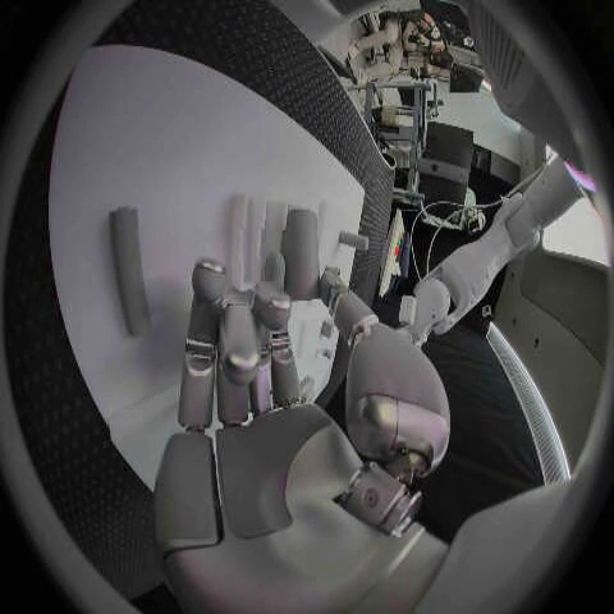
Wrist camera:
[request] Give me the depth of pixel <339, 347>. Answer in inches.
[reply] Somewhere near 17.0 in.
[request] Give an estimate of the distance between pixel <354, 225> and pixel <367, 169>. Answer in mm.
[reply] I get 113 mm.
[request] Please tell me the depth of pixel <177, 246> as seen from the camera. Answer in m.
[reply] Pixel <177, 246> sits about 0.082 m away.
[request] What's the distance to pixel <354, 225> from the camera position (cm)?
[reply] 28.3 cm.
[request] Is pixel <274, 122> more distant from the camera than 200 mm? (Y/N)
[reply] N.
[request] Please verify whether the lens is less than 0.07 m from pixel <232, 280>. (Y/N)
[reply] N.
